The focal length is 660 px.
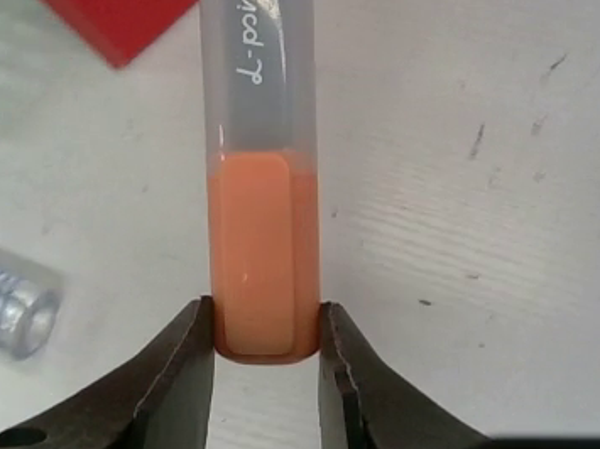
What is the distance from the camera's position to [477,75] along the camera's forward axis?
0.273 meters

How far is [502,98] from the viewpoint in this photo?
27.1cm

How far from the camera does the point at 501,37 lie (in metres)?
0.273

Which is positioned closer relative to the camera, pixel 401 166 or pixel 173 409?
pixel 173 409

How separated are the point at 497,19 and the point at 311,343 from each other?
192mm

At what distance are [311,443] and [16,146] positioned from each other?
0.598 ft

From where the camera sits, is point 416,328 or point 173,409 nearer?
point 173,409

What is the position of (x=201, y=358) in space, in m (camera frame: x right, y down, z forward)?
(-0.019, 0.025, 0.125)

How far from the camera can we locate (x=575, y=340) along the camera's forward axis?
10.25 inches

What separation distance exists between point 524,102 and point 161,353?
0.690 feet

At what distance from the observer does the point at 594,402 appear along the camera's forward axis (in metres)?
0.258

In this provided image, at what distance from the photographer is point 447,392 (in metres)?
0.264

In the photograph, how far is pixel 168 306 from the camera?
0.280 metres

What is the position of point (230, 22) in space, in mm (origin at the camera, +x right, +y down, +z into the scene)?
(-14, -40, 132)

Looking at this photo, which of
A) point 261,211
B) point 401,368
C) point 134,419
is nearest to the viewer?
point 134,419

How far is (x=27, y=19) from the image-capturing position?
0.975 feet

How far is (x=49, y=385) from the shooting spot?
283mm

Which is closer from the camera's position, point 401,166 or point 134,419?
point 134,419

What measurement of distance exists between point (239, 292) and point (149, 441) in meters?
0.055

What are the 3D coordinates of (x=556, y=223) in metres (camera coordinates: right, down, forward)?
(0.103, 0.000, 0.265)

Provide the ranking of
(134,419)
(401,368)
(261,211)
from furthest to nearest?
(401,368) → (261,211) → (134,419)

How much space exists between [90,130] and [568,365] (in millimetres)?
222

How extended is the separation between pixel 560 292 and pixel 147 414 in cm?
21.8
